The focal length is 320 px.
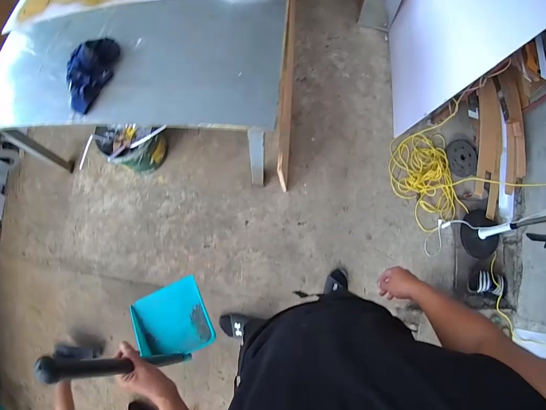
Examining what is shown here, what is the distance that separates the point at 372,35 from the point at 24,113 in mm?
1995

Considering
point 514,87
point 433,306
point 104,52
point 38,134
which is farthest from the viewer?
point 38,134

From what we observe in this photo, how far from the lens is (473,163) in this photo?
1.645 m

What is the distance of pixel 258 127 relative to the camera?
2.834ft

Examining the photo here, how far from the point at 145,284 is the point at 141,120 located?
938 millimetres

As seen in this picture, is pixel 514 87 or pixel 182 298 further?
pixel 514 87

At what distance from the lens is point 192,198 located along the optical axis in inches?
62.12

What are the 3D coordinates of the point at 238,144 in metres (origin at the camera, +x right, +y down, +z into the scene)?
(-0.177, -0.316, 1.650)

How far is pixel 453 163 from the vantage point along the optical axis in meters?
1.670

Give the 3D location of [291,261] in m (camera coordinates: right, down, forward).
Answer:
(0.089, 0.273, 1.543)

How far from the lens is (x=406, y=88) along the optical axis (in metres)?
1.582

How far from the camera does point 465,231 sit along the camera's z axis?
5.206 feet

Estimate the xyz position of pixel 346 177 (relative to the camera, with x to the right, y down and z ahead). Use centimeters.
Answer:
(38.9, -14.5, 169.1)

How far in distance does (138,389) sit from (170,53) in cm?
93.2

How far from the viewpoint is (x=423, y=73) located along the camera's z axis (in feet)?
4.613

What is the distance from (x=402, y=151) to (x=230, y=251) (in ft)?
3.509

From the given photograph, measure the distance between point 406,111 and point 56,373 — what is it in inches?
69.79

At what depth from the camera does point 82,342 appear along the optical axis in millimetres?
1350

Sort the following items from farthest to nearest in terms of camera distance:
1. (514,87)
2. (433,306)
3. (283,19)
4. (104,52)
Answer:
(514,87), (283,19), (104,52), (433,306)

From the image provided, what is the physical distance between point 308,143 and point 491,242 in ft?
3.970

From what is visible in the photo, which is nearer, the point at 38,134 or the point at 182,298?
the point at 182,298

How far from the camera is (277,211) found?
1.598 m

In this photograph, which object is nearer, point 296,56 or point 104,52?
point 104,52
